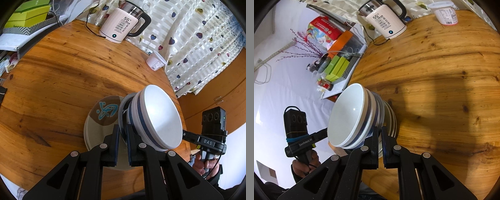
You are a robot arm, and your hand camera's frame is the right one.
Give me the depth of the round wooden table at <438, 76>. Answer: approximately 0.166 m
What's the camera depth reading for the shallow metal dish at <381, 107>? Answer: approximately 0.140 m
Where along the depth axis is point <310, 160>, counting from the camera? Answer: approximately 0.160 m
Camera distance of point <378, 70>? Answer: approximately 0.340 m
